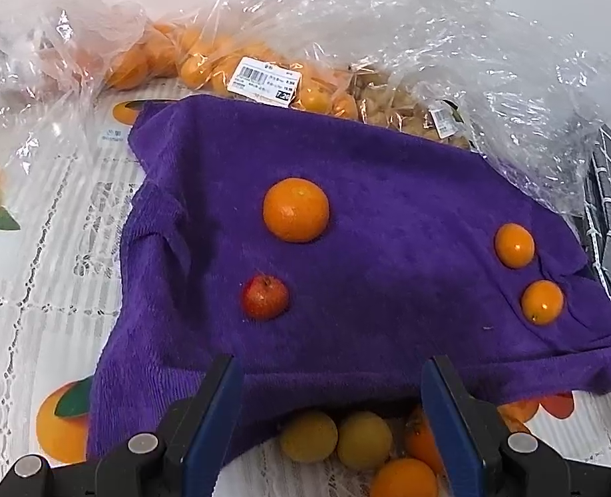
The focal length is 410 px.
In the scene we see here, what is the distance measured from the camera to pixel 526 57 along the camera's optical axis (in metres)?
0.313

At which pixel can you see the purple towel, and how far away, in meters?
(405, 210), 0.308 meters

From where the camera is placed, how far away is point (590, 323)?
0.893 ft

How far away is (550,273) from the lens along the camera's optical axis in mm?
301

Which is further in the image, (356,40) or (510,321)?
(356,40)

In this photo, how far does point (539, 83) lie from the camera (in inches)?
12.91

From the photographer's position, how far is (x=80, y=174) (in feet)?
0.797

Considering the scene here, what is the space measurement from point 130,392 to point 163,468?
0.287ft

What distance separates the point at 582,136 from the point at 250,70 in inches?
12.93

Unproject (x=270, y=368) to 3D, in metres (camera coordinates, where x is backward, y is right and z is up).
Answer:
(-0.194, -0.017, -0.058)

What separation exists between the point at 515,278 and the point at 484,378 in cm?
13.4

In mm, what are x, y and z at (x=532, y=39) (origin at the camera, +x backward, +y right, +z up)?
(-290, 199, 189)

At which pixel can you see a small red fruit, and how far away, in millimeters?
(265,297), 201 millimeters

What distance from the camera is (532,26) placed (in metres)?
0.285

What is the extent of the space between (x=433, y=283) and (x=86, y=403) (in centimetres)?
21.9

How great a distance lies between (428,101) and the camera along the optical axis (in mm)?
358

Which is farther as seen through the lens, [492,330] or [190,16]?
[190,16]

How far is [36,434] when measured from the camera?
139 mm

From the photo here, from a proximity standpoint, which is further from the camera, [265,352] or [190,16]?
[190,16]
